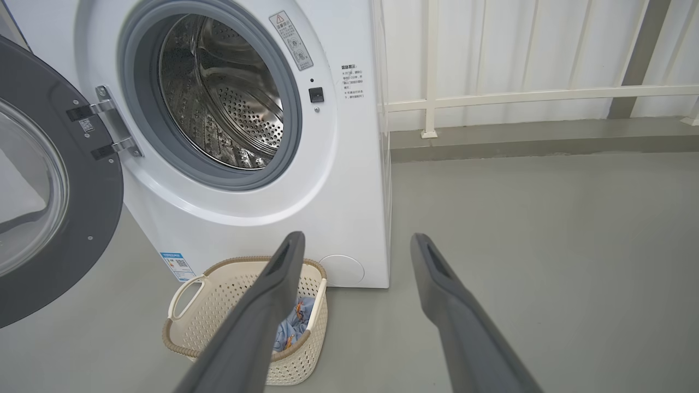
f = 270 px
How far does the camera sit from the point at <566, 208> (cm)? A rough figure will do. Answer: 80 cm
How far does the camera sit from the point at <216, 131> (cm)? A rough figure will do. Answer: 63 cm
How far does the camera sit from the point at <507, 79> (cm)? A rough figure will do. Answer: 108 cm
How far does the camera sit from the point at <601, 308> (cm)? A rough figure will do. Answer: 53 cm
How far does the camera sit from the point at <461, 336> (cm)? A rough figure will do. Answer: 7 cm
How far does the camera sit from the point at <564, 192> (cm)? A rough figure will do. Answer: 87 cm
